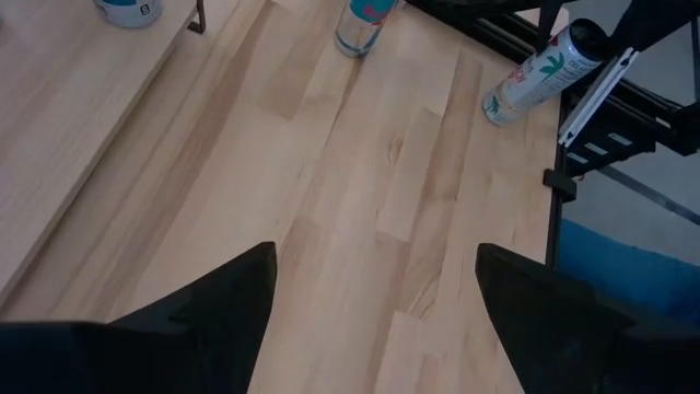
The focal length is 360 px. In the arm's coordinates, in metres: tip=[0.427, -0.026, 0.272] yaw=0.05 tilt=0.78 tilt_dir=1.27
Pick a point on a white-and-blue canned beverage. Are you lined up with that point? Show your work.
White-and-blue canned beverage: pixel (574, 53)
Spot straight below the gripper: (275, 316)
Error right in the image ~ 0.278 m
Error up in the image ~ 0.264 m
Image right, in the arm's axes = (cos(yaw), sin(yaw)) = (cos(0.05), sin(0.05)) = (0.999, 0.050)
Image up, in the arm's axes = (-sin(yaw), cos(yaw)) = (-0.050, 0.999)
Move = error right * image right + error up * image up = 0.278 * (0.999, 0.050) + 0.264 * (-0.050, 0.999) = (0.265, 0.278) m
Goal = tip + move = (0.427, -0.026) + (0.265, 0.278) = (0.692, 0.252) m
Length of the move = sqrt(0.265**2 + 0.278**2) = 0.384 m
Lined up (within 0.02 m)? 0.384 >= 0.02, so no
